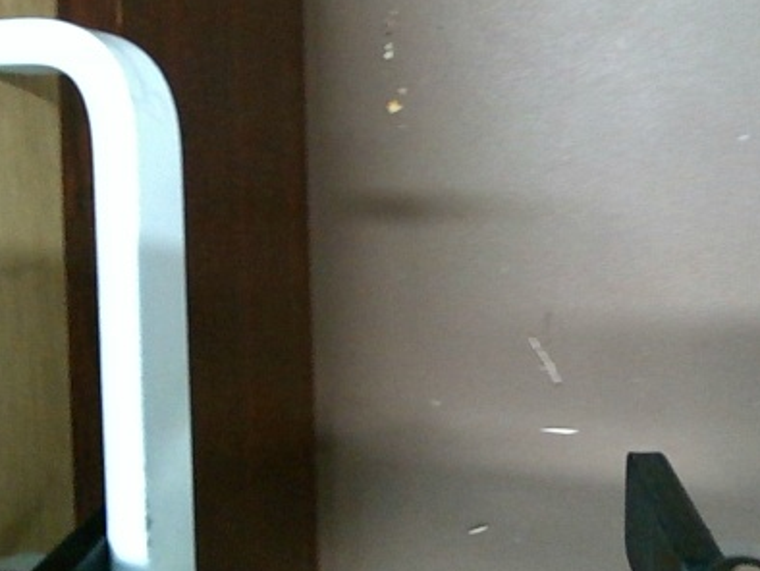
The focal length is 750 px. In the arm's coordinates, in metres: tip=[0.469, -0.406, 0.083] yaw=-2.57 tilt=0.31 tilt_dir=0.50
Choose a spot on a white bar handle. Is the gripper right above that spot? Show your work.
White bar handle: pixel (132, 114)
Where the gripper would land: (505, 355)
Gap right in the image ≈ -0.025 m
Gap up in the image ≈ 0.078 m
Image right, in the arm's axes = (cos(yaw), sin(yaw)) = (cos(-2.57), sin(-2.57)) = (-0.841, -0.541)
Image up, in the arm's axes = (-sin(yaw), cos(yaw)) = (0.541, -0.841)
Move = gap right × image right + gap up × image up = -0.025 × (-0.841, -0.541) + 0.078 × (0.541, -0.841) = (0.063, -0.052) m
Goal = tip + move = (0.469, -0.406) + (0.063, -0.052) = (0.532, -0.458) m
Distance to move = √(0.063² + (-0.052)²) = 0.082 m
Lined up (within 0.02 m)? 0.082 ≥ 0.02, so no
